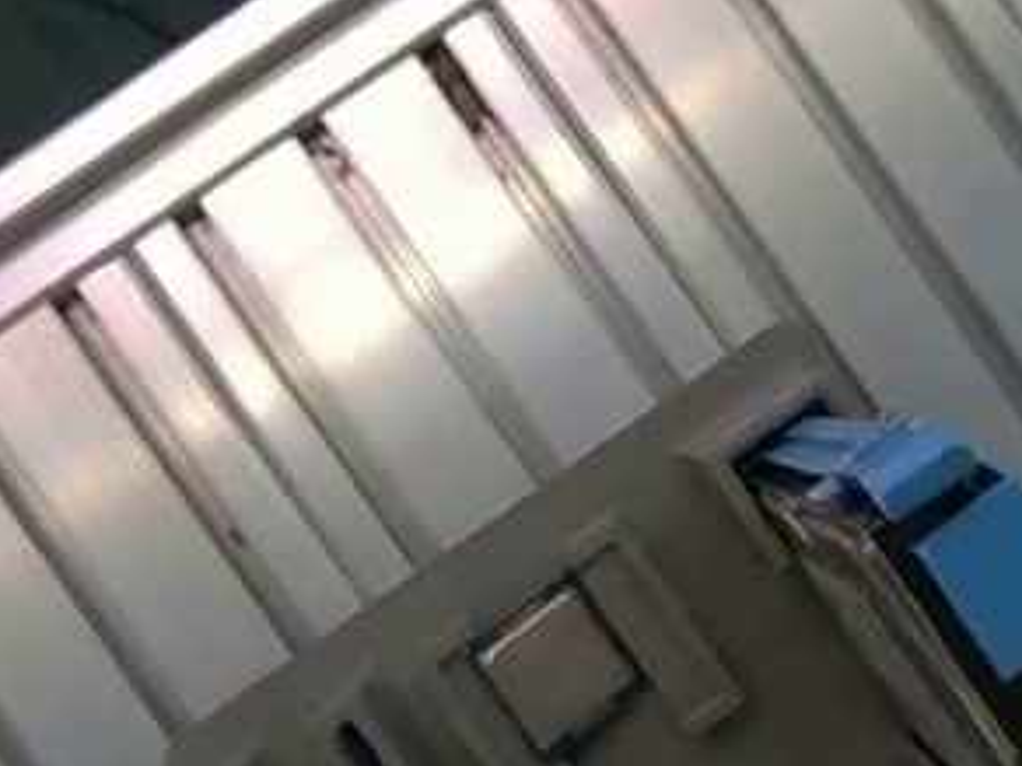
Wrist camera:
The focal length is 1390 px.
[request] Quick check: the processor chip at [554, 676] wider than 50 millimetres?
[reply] No
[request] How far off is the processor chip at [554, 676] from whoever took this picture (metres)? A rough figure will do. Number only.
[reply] 0.36
